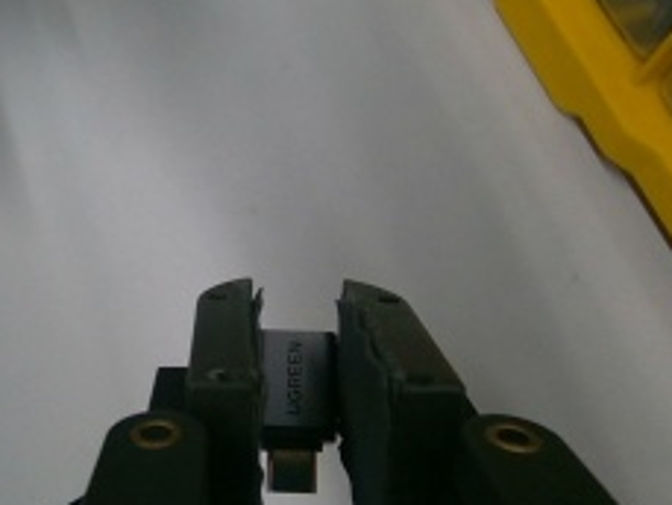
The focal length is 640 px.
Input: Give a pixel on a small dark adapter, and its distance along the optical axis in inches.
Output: 297,400, 3.4 inches
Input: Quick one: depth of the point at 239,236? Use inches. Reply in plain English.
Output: The estimated depth of the point at 239,236 from the camera is 8.3 inches.
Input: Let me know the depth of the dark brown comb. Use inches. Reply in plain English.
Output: I don't see any dark brown comb in this image.
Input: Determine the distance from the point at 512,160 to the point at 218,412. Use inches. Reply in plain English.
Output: The actual distance between the point at 512,160 and the point at 218,412 is close to 7.2 inches.
